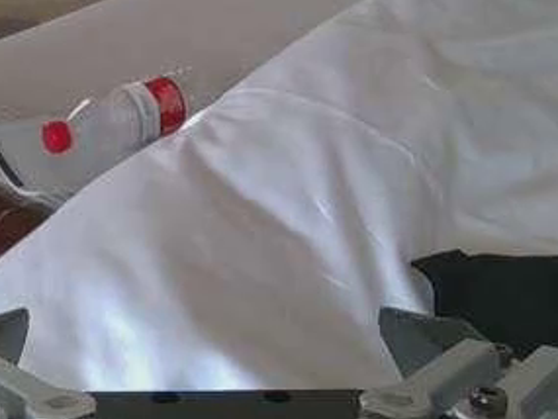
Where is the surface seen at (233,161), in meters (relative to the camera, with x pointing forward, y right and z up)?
(0.460, -0.027, 0.029)

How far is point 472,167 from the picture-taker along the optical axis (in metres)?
0.540

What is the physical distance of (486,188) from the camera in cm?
53.3

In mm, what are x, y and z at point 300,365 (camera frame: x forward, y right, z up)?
(366, 9, -71)

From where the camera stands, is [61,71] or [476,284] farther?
[61,71]

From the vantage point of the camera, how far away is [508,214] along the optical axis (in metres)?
0.518

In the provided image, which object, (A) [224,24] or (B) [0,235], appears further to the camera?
(A) [224,24]

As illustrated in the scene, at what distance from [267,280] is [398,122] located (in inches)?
7.22

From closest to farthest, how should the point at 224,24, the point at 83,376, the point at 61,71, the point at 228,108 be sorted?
the point at 83,376
the point at 228,108
the point at 61,71
the point at 224,24

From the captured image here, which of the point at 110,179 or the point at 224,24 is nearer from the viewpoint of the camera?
the point at 110,179

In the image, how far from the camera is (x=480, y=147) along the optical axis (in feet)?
1.824

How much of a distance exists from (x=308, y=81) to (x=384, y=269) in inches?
6.32

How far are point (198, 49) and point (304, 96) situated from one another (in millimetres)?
566

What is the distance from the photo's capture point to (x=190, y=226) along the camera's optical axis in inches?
15.75

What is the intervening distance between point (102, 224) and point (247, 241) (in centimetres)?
7.8

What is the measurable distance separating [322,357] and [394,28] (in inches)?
15.58

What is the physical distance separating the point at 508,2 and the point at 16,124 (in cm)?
53.3

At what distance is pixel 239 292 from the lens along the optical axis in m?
0.379

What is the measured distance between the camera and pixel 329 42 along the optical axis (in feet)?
2.027

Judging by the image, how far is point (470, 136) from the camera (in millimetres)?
557

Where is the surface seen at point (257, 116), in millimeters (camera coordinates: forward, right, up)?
(501, -14, 60)

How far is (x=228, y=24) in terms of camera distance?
1.148 m

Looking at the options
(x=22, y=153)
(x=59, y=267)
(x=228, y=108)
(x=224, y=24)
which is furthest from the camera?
(x=224, y=24)
